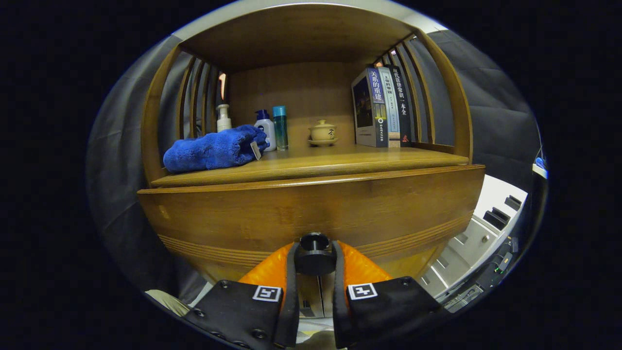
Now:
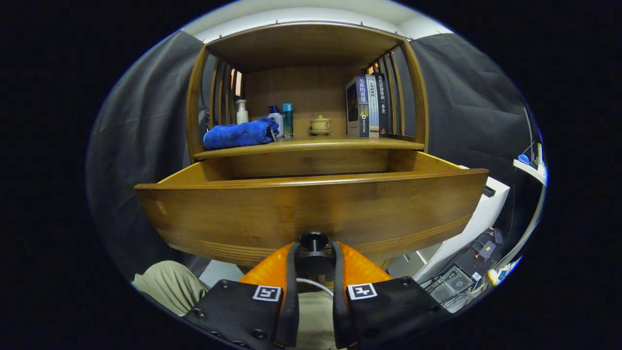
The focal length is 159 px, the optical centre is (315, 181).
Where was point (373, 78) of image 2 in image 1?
[387, 72]
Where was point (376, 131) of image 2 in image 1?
[397, 139]
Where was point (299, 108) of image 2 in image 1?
[294, 112]
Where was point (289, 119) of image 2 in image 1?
[283, 127]
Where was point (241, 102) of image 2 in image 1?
[222, 107]
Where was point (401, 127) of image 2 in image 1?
[430, 133]
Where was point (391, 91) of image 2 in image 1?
[412, 87]
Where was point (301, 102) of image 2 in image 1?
[298, 105]
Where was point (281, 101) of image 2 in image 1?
[272, 105]
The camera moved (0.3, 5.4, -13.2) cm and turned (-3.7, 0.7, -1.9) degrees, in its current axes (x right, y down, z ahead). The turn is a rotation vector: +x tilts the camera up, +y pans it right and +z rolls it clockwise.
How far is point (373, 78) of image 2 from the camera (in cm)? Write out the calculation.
Match in image 1: (387, 72)
Lens distortion: too large to triangulate
Depth by eye ≈ 39.3 cm
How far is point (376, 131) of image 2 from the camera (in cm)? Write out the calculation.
Match in image 1: (397, 139)
Lens distortion: too large to triangulate
Depth by eye ≈ 46.9 cm
